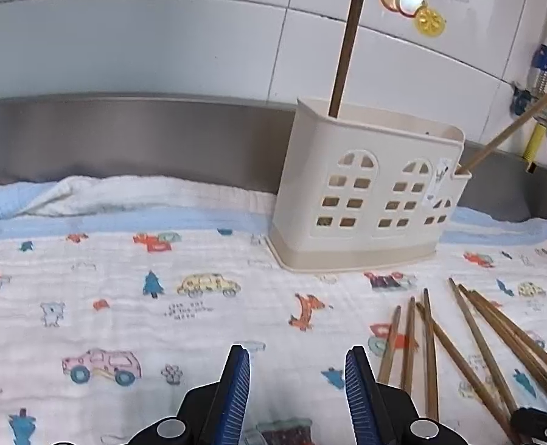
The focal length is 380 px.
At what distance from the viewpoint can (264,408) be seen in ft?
0.68

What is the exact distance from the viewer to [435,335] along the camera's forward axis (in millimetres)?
291

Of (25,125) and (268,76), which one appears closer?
(25,125)

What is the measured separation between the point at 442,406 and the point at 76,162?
0.40 meters

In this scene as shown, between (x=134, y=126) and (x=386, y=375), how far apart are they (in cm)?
32.1

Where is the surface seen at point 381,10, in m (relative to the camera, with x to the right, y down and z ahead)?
(0.119, -0.248, 0.369)

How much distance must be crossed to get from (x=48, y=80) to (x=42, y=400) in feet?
1.02

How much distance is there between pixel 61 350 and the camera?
0.691 feet

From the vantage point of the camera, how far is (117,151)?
0.36 meters

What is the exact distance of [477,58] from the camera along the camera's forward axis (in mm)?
425

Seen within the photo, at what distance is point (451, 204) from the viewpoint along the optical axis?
364mm

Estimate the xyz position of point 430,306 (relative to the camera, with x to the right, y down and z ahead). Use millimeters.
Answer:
(142, 74, 313)

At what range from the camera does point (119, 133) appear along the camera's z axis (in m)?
0.35

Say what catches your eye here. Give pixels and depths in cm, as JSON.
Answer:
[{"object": "stainless backsplash", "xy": [97, 137], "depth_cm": 34.7}]

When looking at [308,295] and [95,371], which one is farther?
[308,295]

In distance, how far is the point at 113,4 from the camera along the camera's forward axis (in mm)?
303

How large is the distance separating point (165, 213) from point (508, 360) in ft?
1.17
